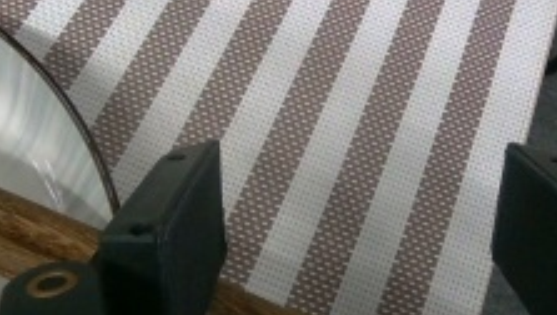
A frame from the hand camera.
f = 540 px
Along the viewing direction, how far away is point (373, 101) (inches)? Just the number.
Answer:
6
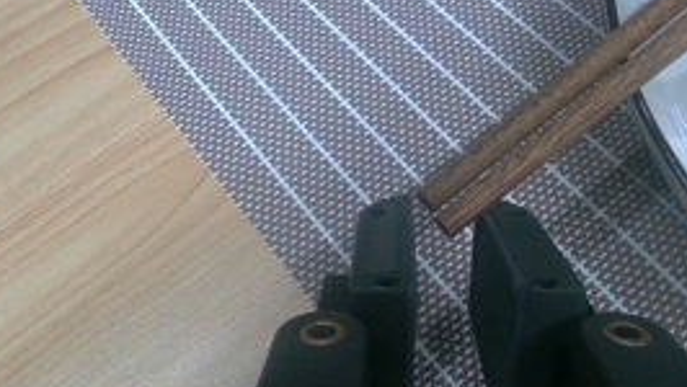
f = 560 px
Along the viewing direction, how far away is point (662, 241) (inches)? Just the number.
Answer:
5
